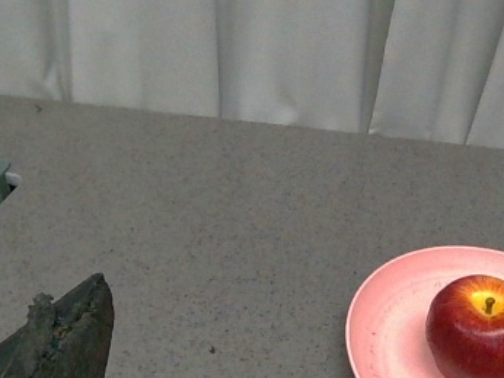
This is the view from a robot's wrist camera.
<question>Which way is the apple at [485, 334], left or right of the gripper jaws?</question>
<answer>right</answer>
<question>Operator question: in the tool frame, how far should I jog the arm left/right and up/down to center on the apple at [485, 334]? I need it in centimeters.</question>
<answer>right 11.6 centimeters, down 20.9 centimeters</answer>
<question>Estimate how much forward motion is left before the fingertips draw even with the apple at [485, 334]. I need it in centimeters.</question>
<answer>20.6 centimeters</answer>
